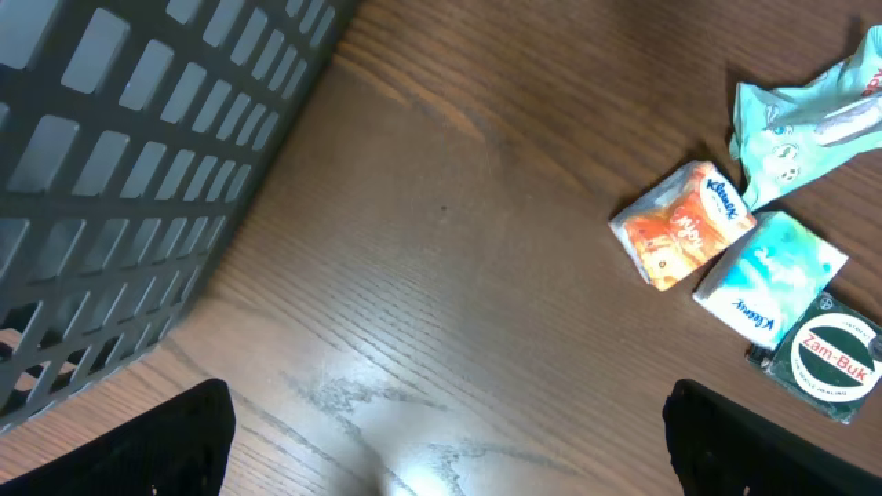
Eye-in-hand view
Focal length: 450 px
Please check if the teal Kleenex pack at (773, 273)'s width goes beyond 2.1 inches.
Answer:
Yes
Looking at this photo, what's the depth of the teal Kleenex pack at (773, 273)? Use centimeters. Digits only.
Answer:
27
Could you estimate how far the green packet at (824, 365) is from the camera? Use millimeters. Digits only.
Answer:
277
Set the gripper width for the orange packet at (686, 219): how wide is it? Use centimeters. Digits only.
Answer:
7
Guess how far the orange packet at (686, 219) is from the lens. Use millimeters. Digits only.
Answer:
272
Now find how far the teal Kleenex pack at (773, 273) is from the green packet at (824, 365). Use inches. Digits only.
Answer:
3
